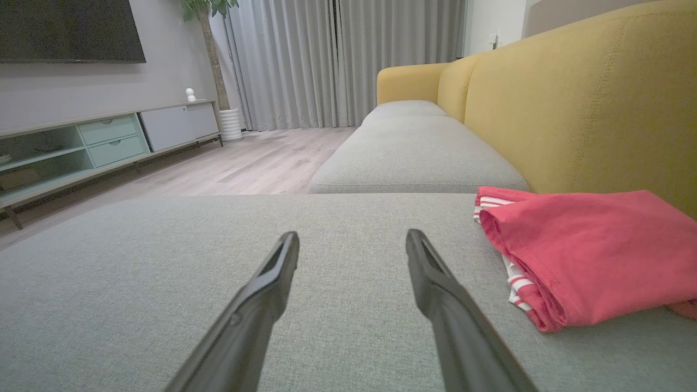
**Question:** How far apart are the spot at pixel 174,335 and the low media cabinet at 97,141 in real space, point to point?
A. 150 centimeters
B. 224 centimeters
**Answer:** B

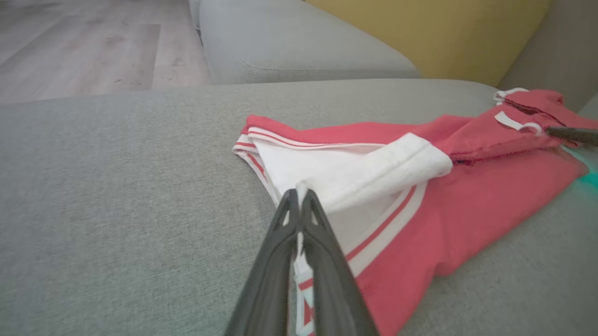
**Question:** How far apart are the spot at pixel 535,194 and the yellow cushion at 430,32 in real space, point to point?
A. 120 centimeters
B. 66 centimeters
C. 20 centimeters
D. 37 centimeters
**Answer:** B

